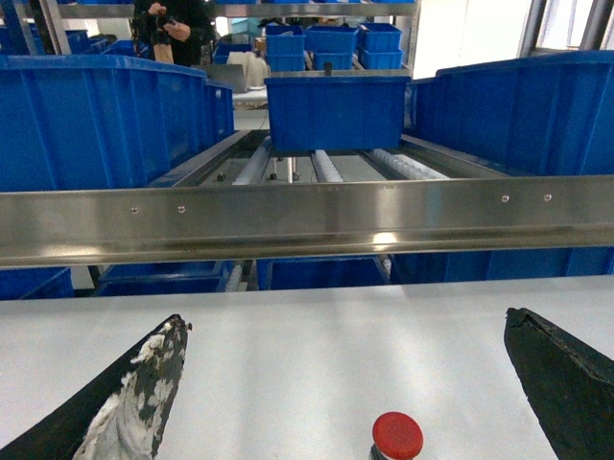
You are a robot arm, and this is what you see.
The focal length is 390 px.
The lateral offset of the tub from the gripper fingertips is 24.6 cm left.
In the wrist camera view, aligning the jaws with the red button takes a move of 5.1 cm right and 20.2 cm down.
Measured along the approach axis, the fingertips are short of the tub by 37.5 cm.
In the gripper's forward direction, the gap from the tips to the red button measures 9.8 cm.
